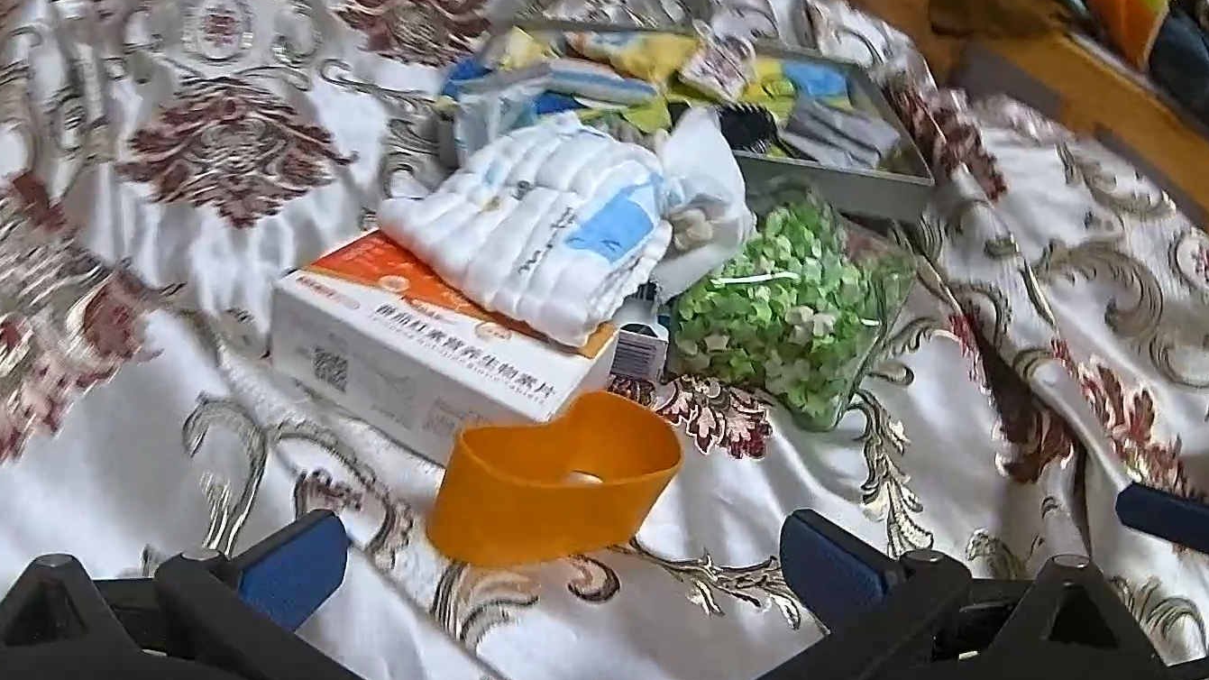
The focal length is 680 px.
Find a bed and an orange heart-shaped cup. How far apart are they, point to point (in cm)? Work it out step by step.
Bed: at (59, 436), depth ≈ 18.3 cm
Orange heart-shaped cup: at (555, 490), depth ≈ 20.8 cm
Offset across the image ≈ 17.1 cm
Depth offset = 20.8 − 18.3 = 2.5 cm
Straight-line distance = √(offset across the image² + depth offset²) = √(17.1² + 2.5²) = 17.3 cm
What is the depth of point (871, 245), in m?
0.362
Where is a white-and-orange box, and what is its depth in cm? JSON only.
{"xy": [411, 354], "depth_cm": 24.2}
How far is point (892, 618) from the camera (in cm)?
7.4
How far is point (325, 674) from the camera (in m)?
0.065
